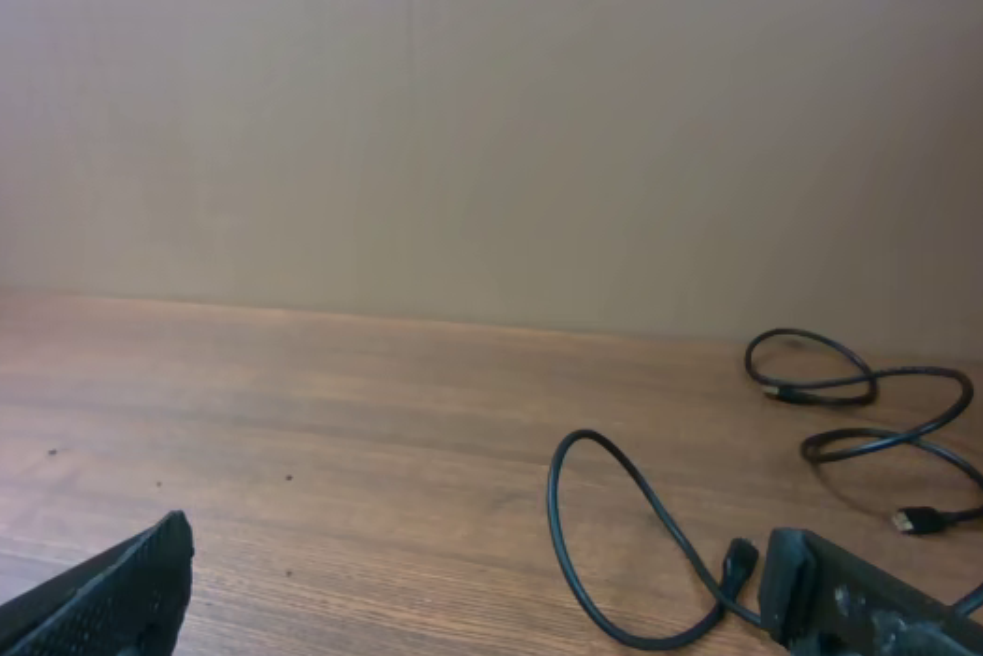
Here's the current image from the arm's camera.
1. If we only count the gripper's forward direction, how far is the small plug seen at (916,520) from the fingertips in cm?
Approx. 21.1cm.
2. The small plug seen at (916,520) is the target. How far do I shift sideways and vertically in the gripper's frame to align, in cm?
Right: 25.7cm, down: 17.9cm.
